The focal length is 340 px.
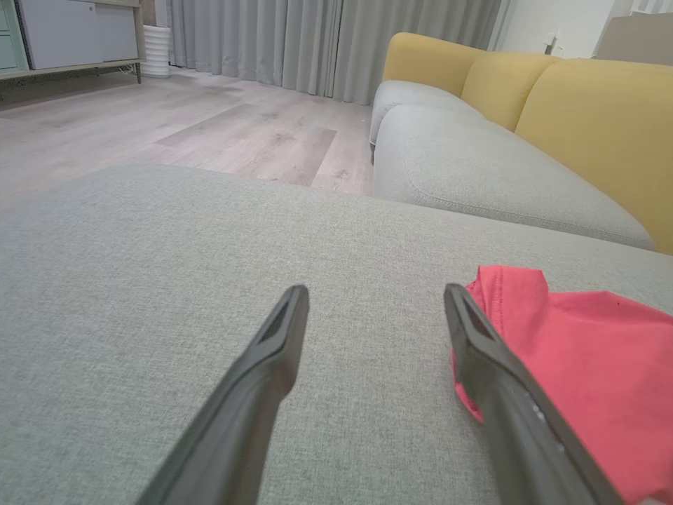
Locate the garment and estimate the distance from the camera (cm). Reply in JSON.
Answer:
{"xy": [627, 379], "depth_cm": 17.5}

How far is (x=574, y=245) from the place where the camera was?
40.0 cm

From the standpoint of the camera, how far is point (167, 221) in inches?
13.00

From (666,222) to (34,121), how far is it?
2329mm

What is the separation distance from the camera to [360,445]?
0.170 meters

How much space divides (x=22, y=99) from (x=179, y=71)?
1.739 meters

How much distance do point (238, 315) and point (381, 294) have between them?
0.105 meters

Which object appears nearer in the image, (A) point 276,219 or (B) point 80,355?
(B) point 80,355

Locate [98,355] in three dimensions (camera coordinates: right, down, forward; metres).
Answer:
(-0.133, 0.058, 0.201)

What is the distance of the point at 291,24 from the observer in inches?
128.50

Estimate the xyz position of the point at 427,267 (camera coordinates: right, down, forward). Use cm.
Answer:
(8.3, 1.4, 30.4)

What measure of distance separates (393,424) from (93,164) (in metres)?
1.516

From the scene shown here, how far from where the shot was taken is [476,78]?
88.02 inches

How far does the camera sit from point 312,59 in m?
3.389

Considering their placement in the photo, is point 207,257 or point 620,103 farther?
point 620,103

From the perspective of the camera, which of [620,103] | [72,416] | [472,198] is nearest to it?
[72,416]

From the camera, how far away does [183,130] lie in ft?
5.934

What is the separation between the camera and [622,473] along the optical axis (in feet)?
0.431
